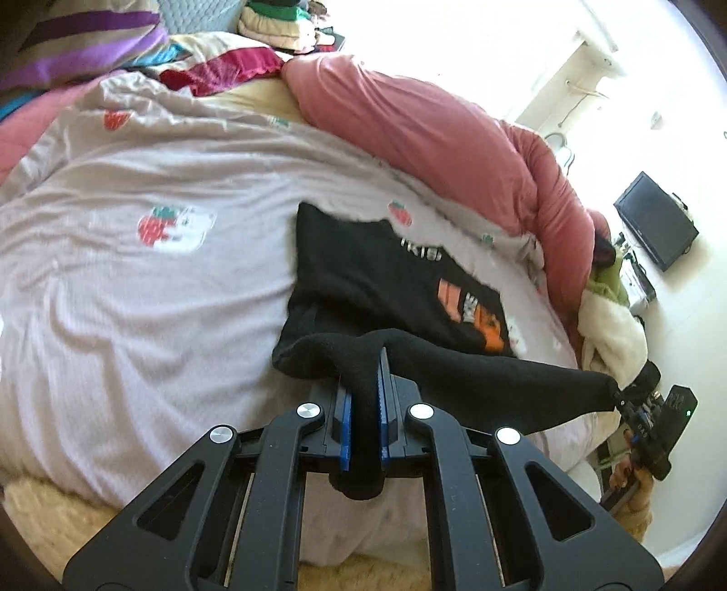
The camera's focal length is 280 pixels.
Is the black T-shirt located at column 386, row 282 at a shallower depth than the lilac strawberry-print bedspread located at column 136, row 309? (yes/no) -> No.
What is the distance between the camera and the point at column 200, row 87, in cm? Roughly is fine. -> The point at column 200, row 87 sits about 45 centimeters away.
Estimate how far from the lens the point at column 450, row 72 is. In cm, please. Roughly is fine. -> That's 209 centimeters.
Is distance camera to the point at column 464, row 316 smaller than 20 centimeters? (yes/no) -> No.
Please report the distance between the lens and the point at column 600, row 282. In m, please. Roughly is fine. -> Its depth is about 0.55 meters.
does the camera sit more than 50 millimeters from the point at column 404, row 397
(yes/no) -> Yes.
